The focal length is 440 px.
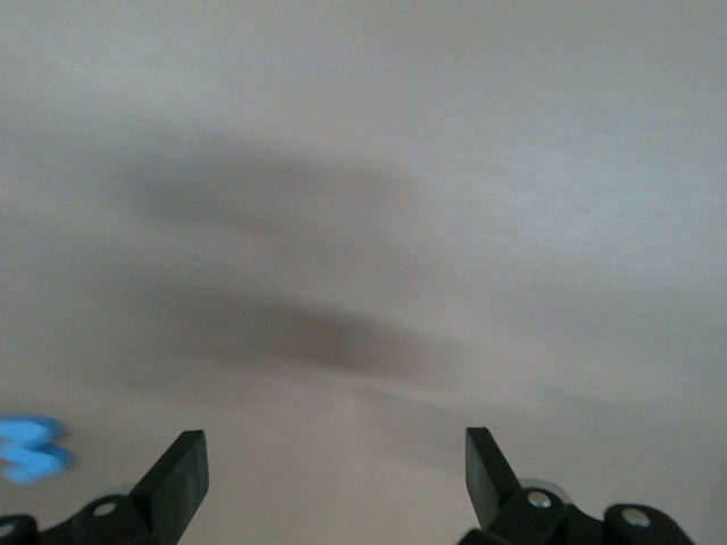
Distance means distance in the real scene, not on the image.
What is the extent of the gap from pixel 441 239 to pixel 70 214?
0.19 m

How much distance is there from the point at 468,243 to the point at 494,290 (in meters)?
0.03

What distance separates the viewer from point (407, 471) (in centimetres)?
24.2

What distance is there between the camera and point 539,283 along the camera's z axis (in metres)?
0.22

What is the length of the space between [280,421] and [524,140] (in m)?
0.19

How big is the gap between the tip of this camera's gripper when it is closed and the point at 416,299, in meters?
0.08

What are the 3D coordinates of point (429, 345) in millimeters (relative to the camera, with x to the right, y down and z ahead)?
(33, 37, 227)

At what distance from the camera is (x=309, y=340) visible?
0.23 m

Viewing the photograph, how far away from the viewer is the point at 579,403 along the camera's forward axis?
229mm

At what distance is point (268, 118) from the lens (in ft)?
0.69

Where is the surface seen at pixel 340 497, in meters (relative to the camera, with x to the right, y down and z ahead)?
(-0.015, 0.127, 0.248)

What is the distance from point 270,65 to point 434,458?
0.22 m

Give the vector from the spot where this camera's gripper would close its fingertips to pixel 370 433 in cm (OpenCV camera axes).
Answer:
(1.3, 2.7, 7.5)

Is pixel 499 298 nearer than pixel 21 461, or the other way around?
pixel 499 298

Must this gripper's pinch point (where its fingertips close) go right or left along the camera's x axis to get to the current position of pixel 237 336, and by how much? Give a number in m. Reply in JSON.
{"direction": "left", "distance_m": 0.057}

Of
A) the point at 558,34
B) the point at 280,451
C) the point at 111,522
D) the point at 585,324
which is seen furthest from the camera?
the point at 280,451

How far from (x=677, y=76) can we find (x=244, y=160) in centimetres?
20.3

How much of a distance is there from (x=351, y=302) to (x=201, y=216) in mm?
87

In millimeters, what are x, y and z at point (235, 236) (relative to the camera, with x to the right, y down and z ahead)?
(-66, -19, 221)

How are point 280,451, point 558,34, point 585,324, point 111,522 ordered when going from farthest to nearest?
point 280,451, point 585,324, point 558,34, point 111,522

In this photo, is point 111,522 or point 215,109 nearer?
point 111,522

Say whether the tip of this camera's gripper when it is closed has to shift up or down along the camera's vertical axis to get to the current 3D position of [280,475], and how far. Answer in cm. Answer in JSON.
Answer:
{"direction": "down", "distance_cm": 5.4}

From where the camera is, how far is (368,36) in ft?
0.66

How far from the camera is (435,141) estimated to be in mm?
207

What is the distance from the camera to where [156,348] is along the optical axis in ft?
0.77

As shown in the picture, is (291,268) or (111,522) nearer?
(111,522)

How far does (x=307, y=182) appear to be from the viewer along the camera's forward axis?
21.4cm
